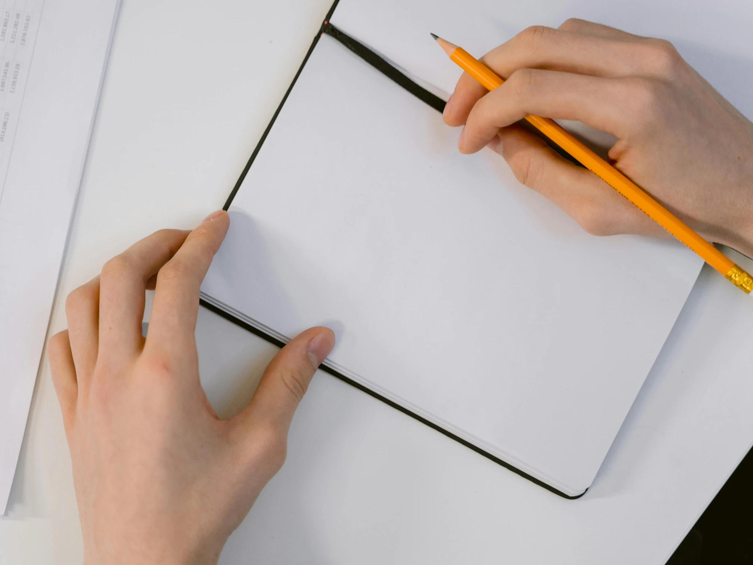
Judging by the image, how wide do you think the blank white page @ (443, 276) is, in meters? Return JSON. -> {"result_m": 0.120}
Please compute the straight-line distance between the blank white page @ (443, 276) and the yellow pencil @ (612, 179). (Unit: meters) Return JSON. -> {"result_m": 0.084}
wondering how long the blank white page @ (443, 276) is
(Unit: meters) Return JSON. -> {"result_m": 0.210}
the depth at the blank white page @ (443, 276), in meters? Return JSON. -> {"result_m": 0.298}
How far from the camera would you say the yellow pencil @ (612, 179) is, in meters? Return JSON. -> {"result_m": 0.273}
